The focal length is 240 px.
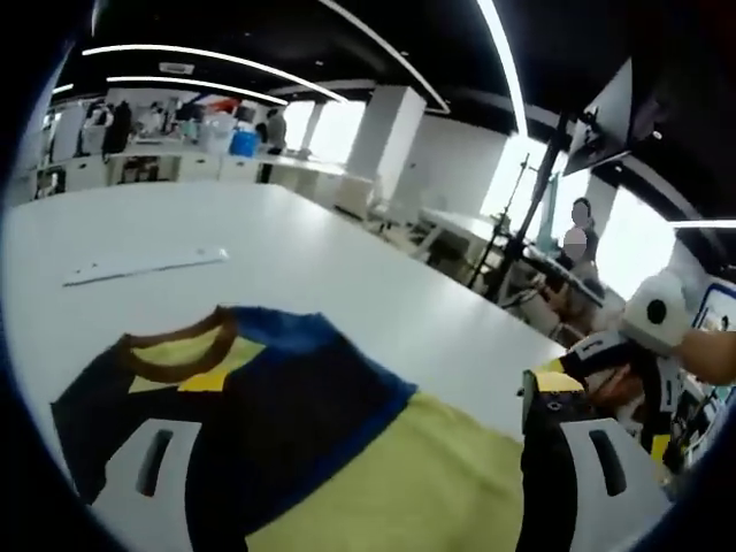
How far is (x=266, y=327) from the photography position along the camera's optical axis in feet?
0.78

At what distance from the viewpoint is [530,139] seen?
11.108 feet

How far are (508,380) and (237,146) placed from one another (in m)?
2.62

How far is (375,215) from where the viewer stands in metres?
3.46

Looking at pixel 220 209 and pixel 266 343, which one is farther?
pixel 220 209

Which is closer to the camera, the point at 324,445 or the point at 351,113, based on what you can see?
the point at 324,445

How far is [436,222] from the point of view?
207.6 cm

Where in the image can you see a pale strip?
(144, 267)

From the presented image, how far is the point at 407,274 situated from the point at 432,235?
5.322 ft

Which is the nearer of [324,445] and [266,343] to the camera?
[324,445]

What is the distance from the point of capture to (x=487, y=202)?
13.109 feet

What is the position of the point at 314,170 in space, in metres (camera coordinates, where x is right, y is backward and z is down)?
(-0.751, -2.630, -1.179)

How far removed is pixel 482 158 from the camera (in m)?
3.90

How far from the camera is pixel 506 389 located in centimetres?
27.2

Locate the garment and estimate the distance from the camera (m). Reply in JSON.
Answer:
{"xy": [288, 426], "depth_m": 0.152}

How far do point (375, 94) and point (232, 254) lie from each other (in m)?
4.73

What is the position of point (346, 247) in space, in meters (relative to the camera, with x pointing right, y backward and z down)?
(-0.072, -0.549, -0.053)

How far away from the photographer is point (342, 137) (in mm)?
4629

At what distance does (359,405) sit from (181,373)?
16.3 centimetres
